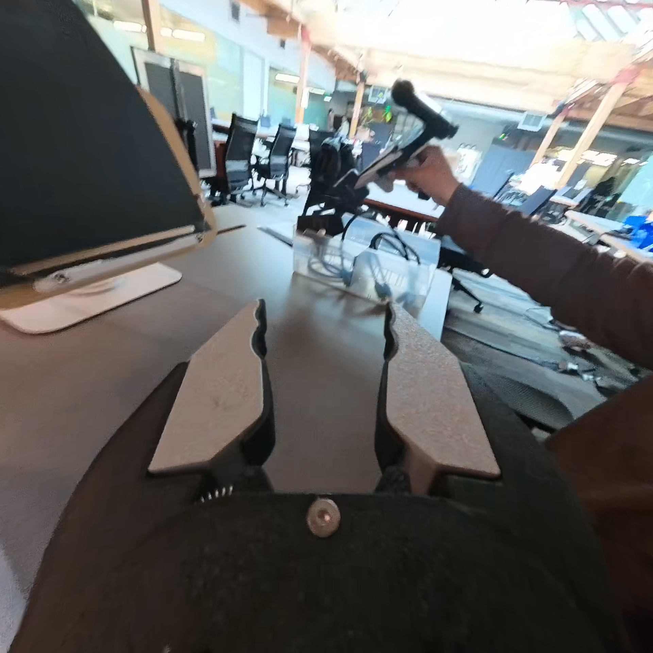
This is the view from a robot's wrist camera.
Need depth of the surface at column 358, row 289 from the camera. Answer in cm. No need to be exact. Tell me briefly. Roughly 56 cm from the viewpoint.
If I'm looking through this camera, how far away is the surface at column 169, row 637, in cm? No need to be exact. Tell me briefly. 4 cm or so.
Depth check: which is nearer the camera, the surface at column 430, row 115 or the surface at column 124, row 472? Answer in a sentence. It's the surface at column 124, row 472.
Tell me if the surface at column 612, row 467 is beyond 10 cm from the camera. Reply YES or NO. YES.
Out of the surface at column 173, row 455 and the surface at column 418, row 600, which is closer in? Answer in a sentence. It's the surface at column 418, row 600.
